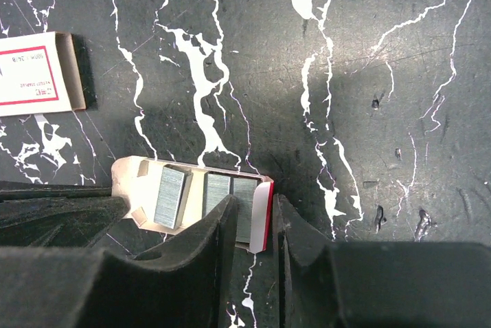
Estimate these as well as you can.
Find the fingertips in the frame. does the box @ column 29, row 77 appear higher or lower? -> Higher.
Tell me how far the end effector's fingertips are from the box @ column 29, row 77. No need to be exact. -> ~5 in.
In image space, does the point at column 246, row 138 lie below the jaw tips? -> No.
